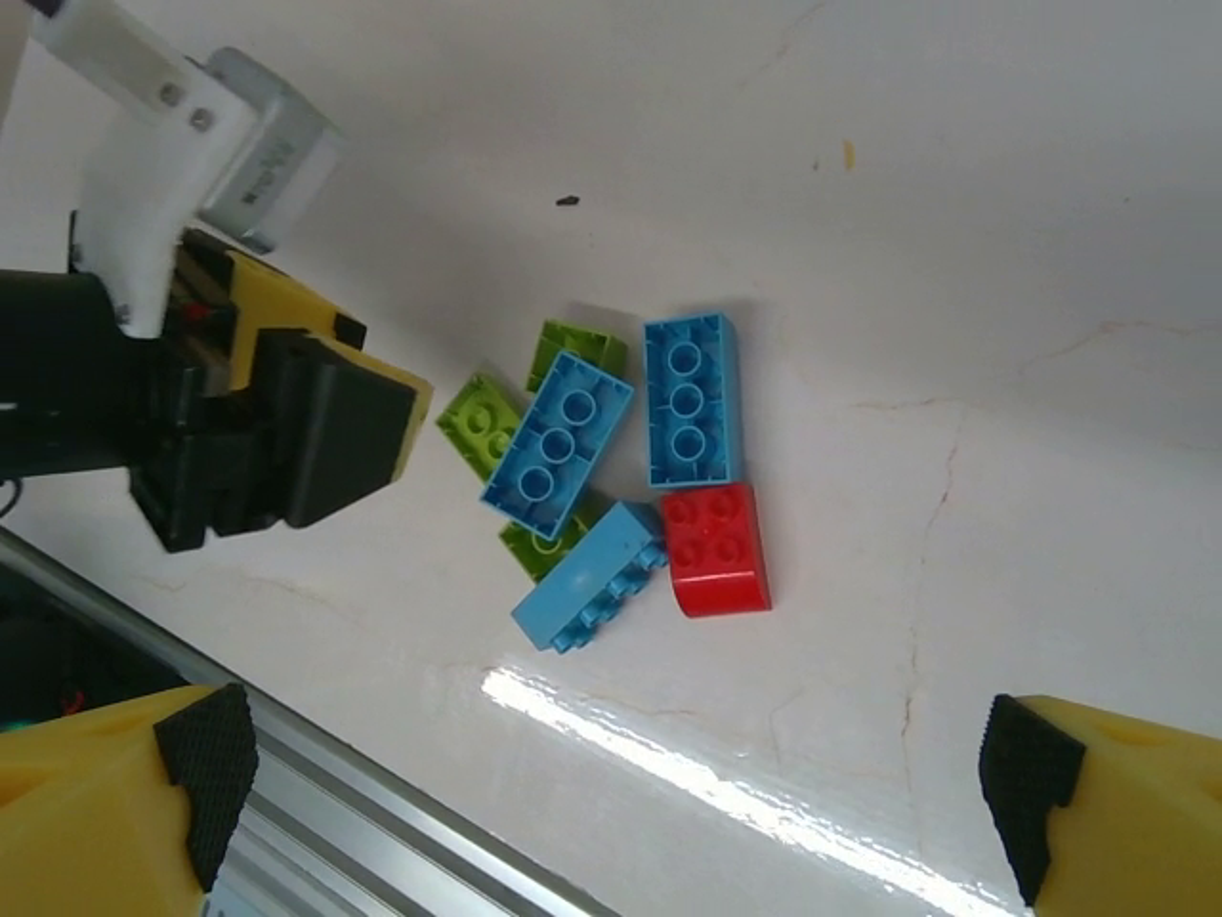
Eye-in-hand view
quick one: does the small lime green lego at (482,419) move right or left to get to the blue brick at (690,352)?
right
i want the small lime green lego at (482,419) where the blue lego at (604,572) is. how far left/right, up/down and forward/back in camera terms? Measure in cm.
5.4 to the right, 5.9 down, 5.6 back
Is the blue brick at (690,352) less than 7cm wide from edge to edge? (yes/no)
yes
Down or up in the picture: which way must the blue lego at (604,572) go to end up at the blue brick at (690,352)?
up
